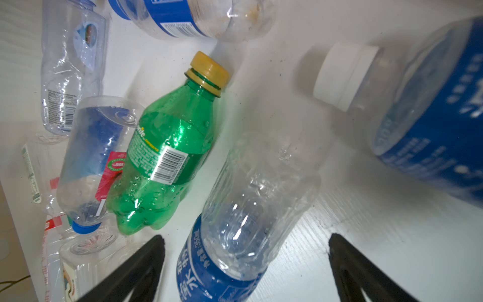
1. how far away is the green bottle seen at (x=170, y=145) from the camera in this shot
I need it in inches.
5.1 inches
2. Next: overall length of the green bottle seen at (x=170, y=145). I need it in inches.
6.5 inches
